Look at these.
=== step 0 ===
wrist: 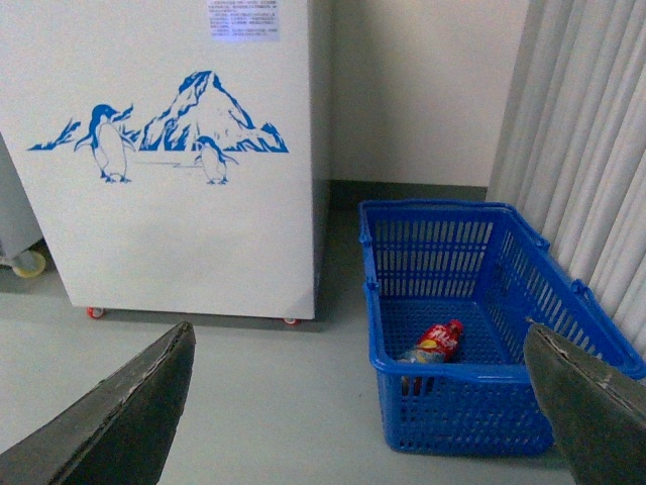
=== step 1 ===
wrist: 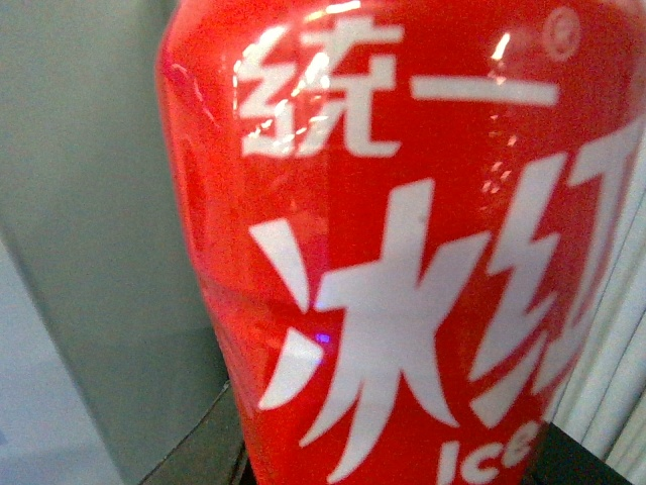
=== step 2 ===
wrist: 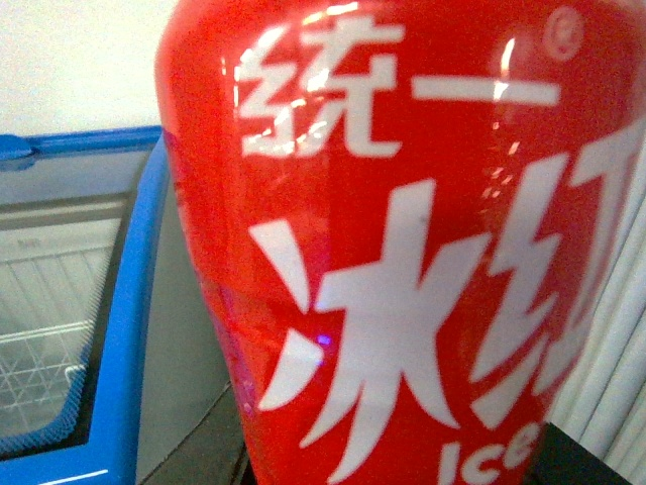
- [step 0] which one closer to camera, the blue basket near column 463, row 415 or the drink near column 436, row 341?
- The blue basket
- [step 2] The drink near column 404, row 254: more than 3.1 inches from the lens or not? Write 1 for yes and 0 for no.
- 0
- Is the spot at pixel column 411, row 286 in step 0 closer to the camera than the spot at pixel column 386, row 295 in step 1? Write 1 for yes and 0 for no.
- 0
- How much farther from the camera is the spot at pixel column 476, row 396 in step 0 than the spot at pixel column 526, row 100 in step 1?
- 19.1 inches
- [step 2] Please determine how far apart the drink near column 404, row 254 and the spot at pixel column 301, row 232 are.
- 0.6 inches
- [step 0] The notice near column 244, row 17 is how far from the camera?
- 21.4 inches
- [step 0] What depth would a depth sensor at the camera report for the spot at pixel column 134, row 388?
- 2.9 inches
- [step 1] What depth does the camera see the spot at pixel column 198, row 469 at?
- 2.5 inches
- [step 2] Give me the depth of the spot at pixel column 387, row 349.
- 2.4 inches
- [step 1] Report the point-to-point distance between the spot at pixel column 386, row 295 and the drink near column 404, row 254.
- 0.3 inches
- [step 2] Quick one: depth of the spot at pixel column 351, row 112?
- 2.3 inches
